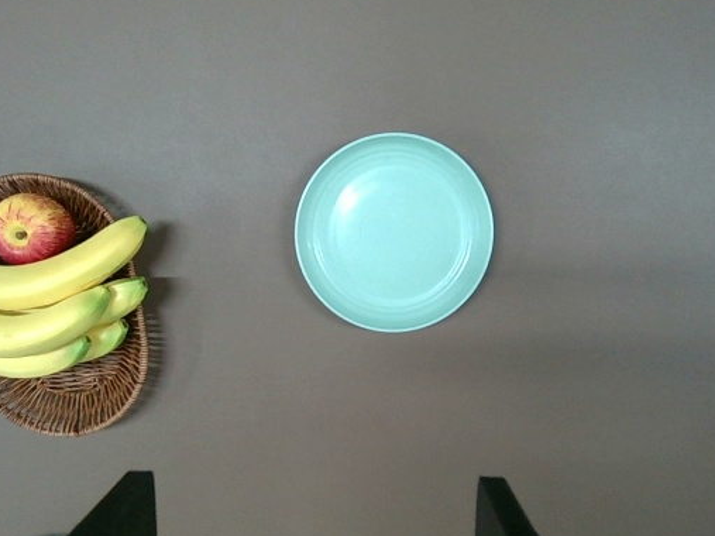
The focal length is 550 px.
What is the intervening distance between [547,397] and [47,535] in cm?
60.9

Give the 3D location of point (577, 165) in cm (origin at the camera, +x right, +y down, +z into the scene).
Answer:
(22.3, -10.3, 56.3)

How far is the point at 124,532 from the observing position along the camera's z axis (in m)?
0.125

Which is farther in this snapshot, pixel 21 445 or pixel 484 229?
pixel 21 445

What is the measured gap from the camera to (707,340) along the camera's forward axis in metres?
0.581

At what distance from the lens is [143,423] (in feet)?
1.993

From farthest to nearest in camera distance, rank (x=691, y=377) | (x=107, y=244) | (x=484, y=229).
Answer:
(x=691, y=377) > (x=484, y=229) > (x=107, y=244)

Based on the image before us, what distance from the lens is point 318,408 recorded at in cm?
60.0

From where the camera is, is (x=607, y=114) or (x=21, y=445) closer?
(x=607, y=114)

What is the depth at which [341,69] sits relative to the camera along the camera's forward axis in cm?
55.7

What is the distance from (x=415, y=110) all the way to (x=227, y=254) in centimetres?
24.4

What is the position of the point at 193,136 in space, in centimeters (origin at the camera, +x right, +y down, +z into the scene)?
(-16.9, -13.5, 56.8)

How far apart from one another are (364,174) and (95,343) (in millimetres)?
320

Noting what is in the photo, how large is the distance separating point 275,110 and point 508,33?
242mm

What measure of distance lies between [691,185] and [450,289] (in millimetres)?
267

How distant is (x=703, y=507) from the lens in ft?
1.976

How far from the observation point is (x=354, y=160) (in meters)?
0.557

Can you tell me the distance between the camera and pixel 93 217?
55.3cm

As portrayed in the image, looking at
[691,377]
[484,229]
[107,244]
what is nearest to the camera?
[107,244]

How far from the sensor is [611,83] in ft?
1.815

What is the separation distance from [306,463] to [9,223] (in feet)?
1.281

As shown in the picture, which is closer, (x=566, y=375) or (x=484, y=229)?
(x=484, y=229)

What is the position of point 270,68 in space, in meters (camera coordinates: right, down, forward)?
(-0.088, -0.200, 0.559)
